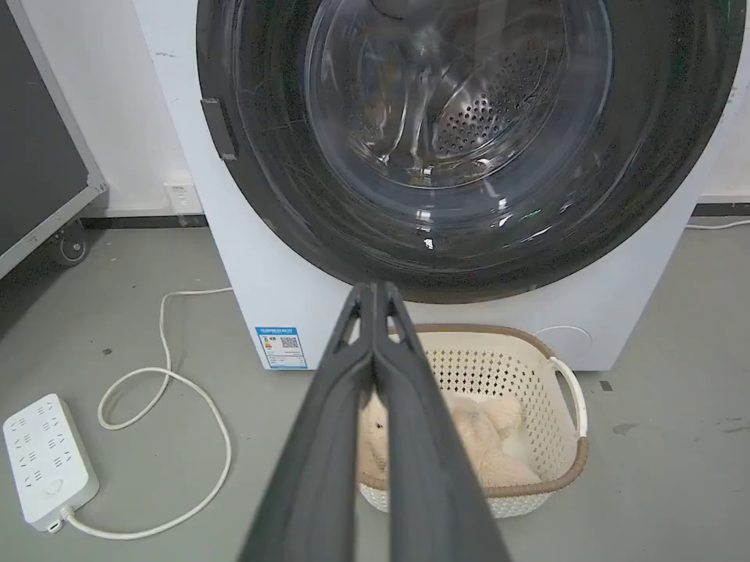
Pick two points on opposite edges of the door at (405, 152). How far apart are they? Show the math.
Actual span ≈ 47.4 cm
Edge pixels: (217, 152), (702, 152)
Apparent span = 702 - 217 = 485 px
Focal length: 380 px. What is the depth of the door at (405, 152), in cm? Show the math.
Distance from the camera = focal length × actual span / apparent span = 380 × 47.4 / 485 = 37.1 cm
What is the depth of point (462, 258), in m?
0.454
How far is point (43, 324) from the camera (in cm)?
88.2
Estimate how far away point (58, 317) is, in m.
0.899
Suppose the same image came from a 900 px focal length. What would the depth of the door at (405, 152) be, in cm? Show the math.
Distance from the camera = focal length × actual span / apparent span = 900 × 47.4 / 485 = 88.0 cm
